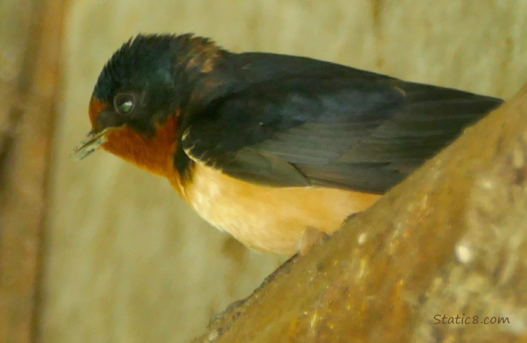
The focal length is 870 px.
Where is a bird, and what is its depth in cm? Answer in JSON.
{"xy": [267, 134], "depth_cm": 21.7}
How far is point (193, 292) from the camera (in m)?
0.317
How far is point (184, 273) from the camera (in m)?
0.320
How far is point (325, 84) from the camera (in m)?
0.223
